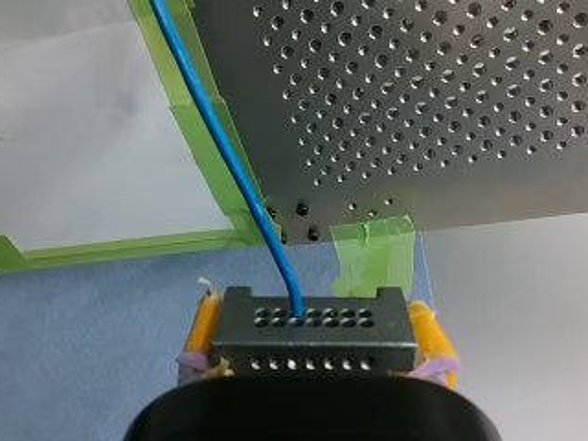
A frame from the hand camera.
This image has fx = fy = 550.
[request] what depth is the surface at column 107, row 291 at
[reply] ~65.2 cm
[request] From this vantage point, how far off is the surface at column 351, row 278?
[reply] ~48.9 cm
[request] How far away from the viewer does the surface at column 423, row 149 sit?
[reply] ~41.2 cm
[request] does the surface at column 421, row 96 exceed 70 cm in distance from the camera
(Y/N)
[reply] N
